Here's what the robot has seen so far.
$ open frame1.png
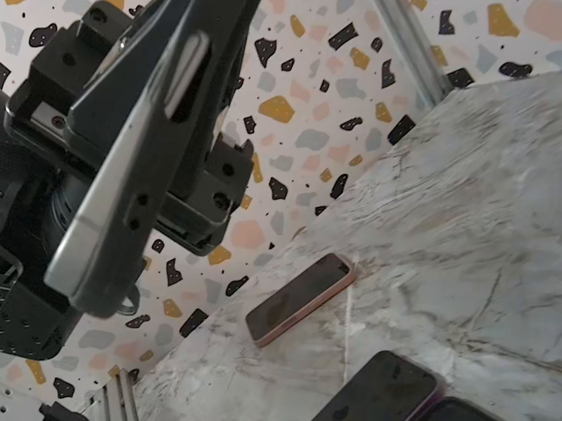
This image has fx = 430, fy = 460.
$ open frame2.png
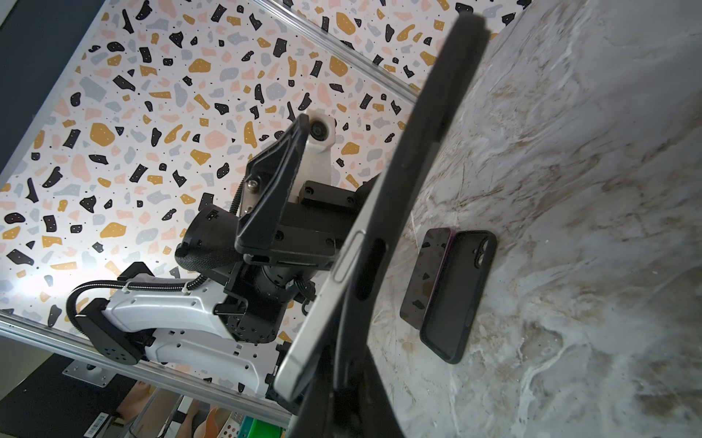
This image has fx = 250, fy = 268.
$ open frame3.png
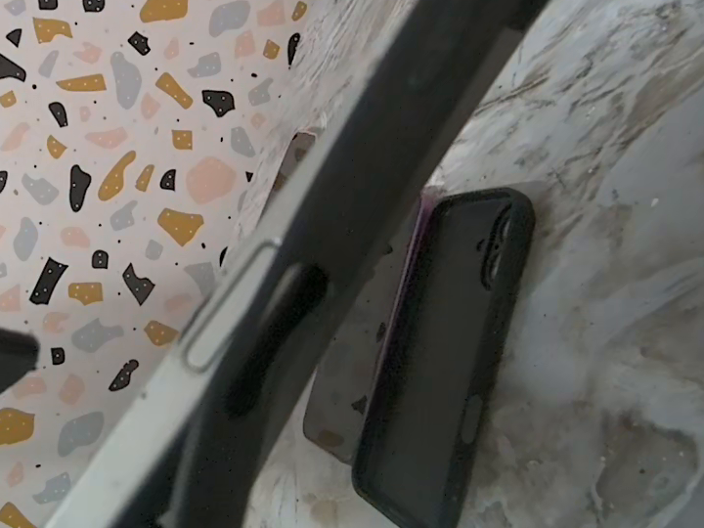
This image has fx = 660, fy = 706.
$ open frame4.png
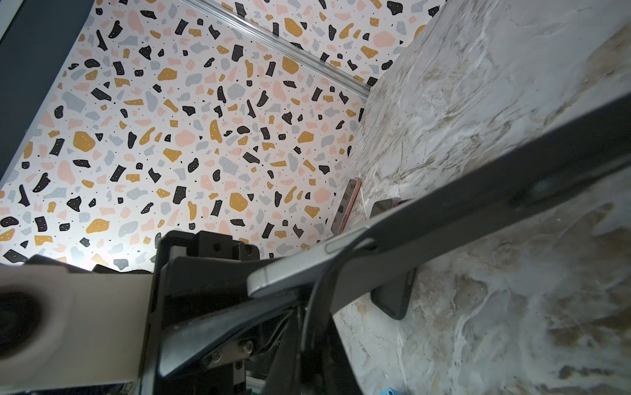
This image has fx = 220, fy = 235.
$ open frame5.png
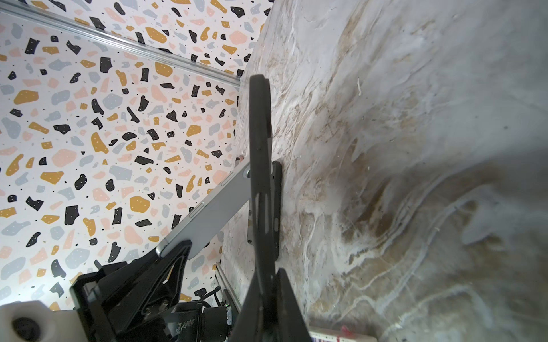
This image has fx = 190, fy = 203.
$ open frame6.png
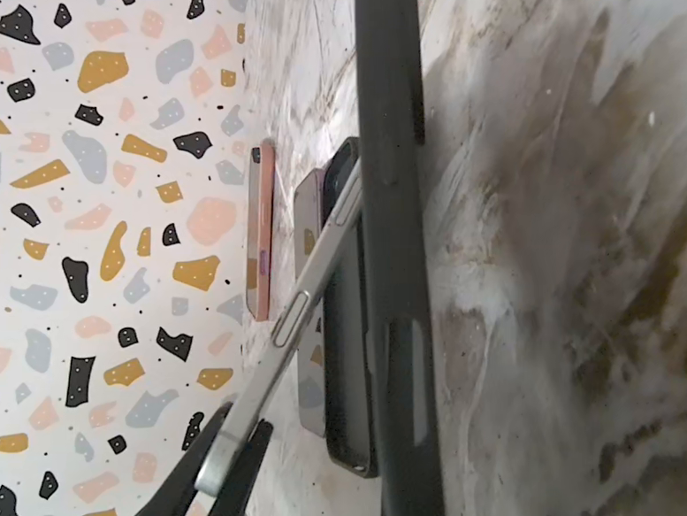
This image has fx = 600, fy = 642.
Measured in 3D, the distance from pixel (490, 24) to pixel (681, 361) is 4.7 inches.
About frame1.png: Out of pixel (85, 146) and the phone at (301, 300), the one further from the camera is the phone at (301, 300).
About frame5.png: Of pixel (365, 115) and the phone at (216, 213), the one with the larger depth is the phone at (216, 213).
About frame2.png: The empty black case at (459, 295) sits 11.7 inches from the camera.
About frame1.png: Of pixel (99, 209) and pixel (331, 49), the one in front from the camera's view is pixel (99, 209).
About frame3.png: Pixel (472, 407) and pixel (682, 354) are 3.3 inches apart.
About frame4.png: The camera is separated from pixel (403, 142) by 16.7 inches.
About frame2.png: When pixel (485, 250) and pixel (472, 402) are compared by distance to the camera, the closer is pixel (472, 402).
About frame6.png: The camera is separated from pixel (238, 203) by 31.2 inches.
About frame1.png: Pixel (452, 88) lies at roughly 34.6 inches from the camera.
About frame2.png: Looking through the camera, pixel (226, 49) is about 29.7 inches away.
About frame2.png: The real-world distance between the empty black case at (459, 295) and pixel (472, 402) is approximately 4.0 inches.
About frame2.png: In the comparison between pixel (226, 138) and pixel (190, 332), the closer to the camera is pixel (190, 332).
